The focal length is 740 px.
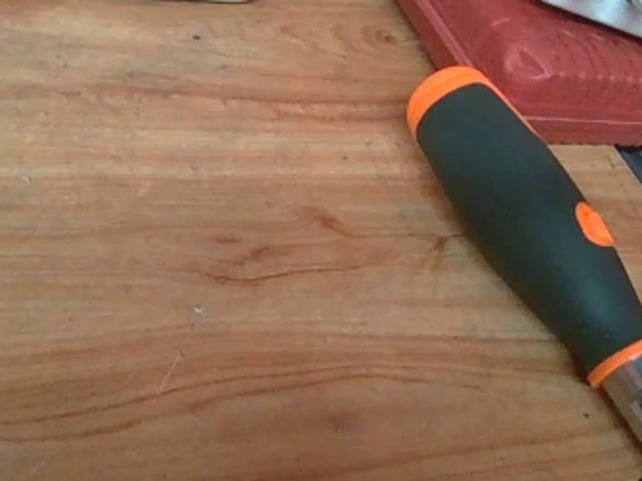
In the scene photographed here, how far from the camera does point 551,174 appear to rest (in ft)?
0.780

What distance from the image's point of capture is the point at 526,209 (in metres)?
0.235

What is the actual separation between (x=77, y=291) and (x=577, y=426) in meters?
0.150

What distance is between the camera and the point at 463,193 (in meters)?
0.251

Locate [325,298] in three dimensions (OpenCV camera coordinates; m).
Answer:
(0.001, 0.018, 0.230)

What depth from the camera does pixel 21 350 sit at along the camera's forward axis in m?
0.194

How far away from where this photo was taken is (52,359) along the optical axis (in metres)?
0.194

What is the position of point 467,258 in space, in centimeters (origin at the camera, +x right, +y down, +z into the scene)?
(4.9, 0.6, 25.6)

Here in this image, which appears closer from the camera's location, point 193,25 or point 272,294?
point 272,294

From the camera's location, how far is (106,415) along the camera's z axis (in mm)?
188

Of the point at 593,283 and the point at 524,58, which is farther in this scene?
the point at 524,58

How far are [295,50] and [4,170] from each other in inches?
5.34

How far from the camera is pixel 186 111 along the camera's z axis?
0.271 metres

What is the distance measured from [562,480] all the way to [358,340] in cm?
6.7

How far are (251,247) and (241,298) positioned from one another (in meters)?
0.021

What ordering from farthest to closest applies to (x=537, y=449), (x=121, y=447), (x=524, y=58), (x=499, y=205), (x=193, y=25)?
(x=193, y=25) > (x=524, y=58) > (x=499, y=205) > (x=537, y=449) > (x=121, y=447)

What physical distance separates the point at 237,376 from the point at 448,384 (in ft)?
0.203

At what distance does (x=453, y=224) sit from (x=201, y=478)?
129mm

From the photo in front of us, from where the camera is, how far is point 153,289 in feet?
0.711

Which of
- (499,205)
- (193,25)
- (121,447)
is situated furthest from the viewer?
(193,25)

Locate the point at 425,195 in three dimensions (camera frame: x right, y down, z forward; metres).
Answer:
(0.038, -0.017, 0.273)

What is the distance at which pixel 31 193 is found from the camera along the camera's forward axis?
0.750ft

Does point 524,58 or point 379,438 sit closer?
point 379,438
